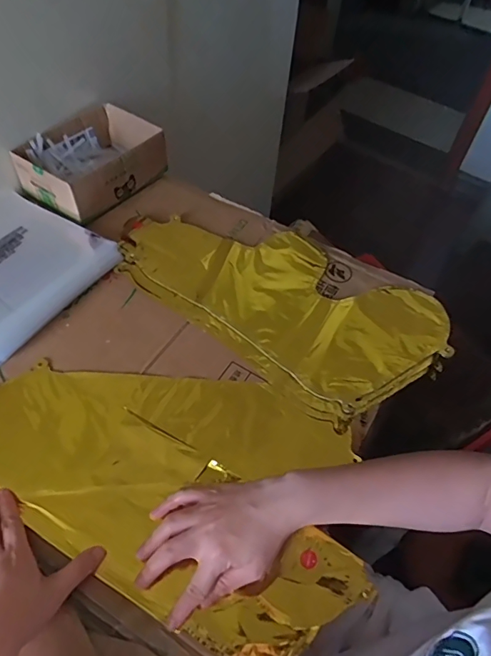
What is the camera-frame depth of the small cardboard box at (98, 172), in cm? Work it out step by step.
Edge pixels: (31, 197), (151, 123)
Actual size across the line of sight: about 21.1 cm
Apparent size = sqrt((151 - 31)^2 + (197 - 123)^2) = 141 px
Focal length: about 470 px
Distance = focal length * actual size / apparent size = 470 * 21.1 / 141 = 70.3 cm
